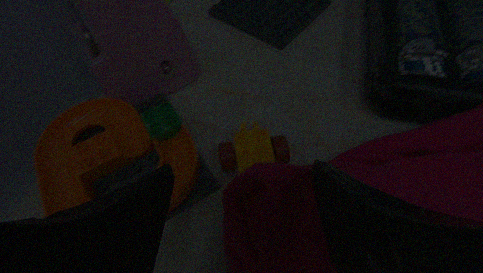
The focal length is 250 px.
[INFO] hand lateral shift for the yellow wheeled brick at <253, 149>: Right: 0.7 cm
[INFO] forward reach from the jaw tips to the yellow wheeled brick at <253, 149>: 4.6 cm
